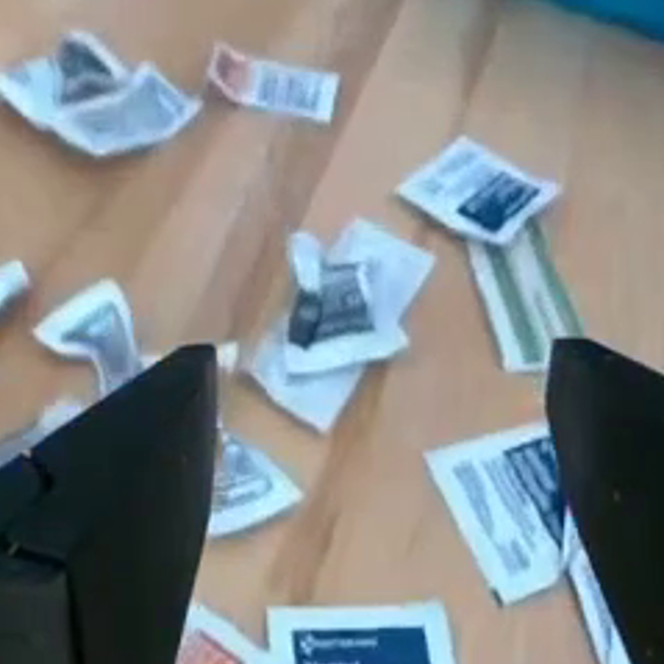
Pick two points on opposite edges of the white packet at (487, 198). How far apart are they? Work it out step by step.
True span ≈ 4.5 cm
Opposite edges: (425, 166), (526, 218)
Apparent span = √((526 - 425)² + (218 - 166)²) = 114 px
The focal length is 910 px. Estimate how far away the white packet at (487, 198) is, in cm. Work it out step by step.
Depth = focal length · true span / apparent span = 910 · 4.5 / 114 = 35.9 cm
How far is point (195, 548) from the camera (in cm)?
9.3
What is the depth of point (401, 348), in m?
0.307
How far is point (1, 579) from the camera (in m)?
0.053
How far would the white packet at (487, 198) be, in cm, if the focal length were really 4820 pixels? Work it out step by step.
Depth = focal length · true span / apparent span = 4820 · 4.5 / 114 = 190.3 cm
